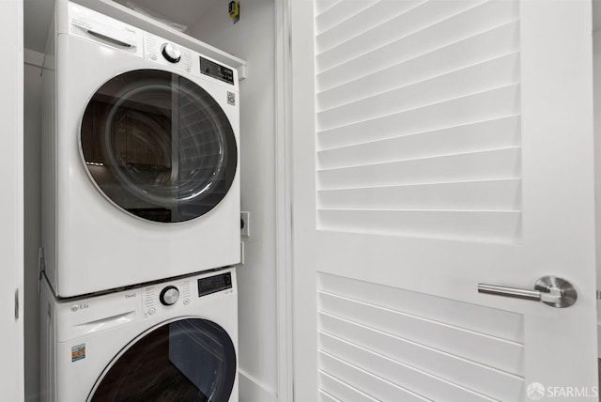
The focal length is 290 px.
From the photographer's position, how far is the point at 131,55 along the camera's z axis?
0.98 metres

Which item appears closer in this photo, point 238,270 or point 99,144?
point 99,144

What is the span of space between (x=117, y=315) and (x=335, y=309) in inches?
29.8

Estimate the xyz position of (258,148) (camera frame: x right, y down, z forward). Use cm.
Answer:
(-21, -27, 147)

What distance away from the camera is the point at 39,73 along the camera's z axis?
1448 millimetres

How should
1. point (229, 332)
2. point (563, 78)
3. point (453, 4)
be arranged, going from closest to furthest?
point (563, 78)
point (453, 4)
point (229, 332)

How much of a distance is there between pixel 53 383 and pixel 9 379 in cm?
33

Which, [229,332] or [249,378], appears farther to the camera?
[249,378]

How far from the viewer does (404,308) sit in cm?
90

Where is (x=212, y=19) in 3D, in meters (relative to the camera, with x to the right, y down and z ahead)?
(-0.55, -1.14, 1.79)

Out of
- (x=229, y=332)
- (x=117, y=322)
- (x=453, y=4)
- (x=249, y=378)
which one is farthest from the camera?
(x=249, y=378)

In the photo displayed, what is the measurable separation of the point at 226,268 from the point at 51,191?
2.28ft

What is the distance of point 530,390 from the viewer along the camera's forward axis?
2.24ft

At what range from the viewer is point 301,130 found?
3.91ft

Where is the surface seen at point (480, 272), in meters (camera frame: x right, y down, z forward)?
(0.48, 0.19, 0.75)

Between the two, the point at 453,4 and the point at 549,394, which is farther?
the point at 453,4

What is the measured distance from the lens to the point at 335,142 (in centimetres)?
108

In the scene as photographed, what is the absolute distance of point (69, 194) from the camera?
0.85 m

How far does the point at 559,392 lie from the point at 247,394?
134 cm

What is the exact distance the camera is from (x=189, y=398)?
1.12 meters

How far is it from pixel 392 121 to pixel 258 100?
2.60 ft

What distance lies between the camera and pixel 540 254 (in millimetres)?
674

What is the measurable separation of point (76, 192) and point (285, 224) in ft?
2.50
